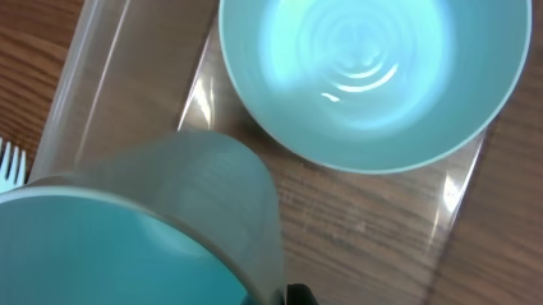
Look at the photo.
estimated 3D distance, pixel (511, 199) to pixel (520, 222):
0.014m
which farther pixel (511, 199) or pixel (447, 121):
pixel (511, 199)
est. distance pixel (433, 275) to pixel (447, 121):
0.095m
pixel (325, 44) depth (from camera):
0.203m
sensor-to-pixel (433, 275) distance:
0.226m
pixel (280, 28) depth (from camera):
0.202m
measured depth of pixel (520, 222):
0.223m
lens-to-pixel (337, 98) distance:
0.203m
